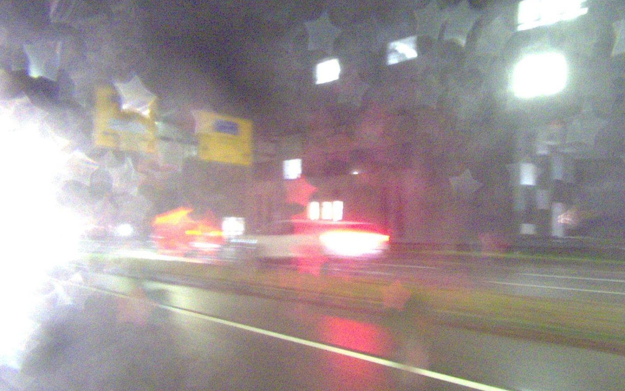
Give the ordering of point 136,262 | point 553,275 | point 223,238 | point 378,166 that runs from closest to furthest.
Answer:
point 553,275, point 136,262, point 223,238, point 378,166

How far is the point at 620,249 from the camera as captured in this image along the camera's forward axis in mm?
22523

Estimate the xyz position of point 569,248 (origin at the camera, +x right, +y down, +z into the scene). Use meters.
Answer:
(14.74, 2.90, 24.41)

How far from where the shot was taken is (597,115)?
78.4 ft

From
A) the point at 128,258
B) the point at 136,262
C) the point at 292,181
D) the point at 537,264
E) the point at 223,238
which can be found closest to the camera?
the point at 136,262

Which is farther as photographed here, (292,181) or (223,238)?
(292,181)

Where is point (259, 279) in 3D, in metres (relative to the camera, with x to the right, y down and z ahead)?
(-1.14, 1.76, 9.57)

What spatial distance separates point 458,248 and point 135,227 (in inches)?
1827

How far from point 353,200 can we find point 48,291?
1049 inches

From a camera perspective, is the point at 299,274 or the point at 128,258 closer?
the point at 299,274

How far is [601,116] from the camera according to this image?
23.8m

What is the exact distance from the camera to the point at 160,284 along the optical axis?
10.8m

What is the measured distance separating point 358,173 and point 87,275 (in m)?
25.0

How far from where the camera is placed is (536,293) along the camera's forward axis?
8480 millimetres

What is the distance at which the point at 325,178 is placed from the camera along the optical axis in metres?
37.2

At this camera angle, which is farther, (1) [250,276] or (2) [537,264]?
(2) [537,264]

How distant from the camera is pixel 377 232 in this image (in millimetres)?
10831

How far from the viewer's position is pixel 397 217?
32.6m

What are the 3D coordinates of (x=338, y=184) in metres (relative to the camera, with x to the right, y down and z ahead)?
(2.14, -0.88, 36.33)

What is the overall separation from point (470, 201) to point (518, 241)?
393 cm

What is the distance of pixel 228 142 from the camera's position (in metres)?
28.2

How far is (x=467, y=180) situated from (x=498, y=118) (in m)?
4.24

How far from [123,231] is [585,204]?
182ft
